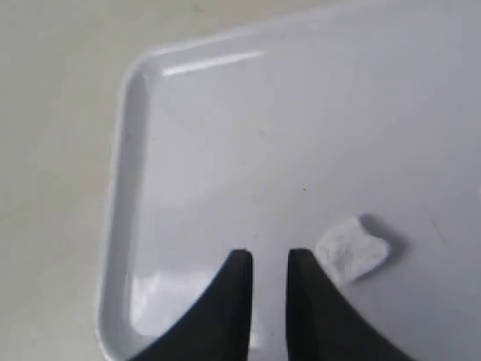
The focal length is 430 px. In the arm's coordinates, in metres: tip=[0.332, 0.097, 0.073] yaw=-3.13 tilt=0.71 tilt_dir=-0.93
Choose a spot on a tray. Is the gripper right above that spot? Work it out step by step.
Tray: at (394, 110)
Going straight down, the gripper lands at: (355, 271)
Offset right in the picture ≈ 0.020 m
Offset up in the picture ≈ 0.079 m
Picture right, in the arm's axes = (cos(yaw), sin(yaw)) = (cos(-3.13), sin(-3.13)) = (-1.000, -0.012)
Picture up, in the arm's axes = (-sin(yaw), cos(yaw)) = (0.012, -1.000)
Move = offset right × picture right + offset up × picture up = 0.020 × (-1.000, -0.012) + 0.079 × (0.012, -1.000) = (-0.019, -0.079) m
Goal = tip + move = (0.332, 0.097) + (-0.019, -0.079) = (0.313, 0.018) m
Distance to move = √((-0.019)² + (-0.079)²) = 0.081 m
Lined up (within 0.02 m)? 0.081 ≥ 0.02, so no
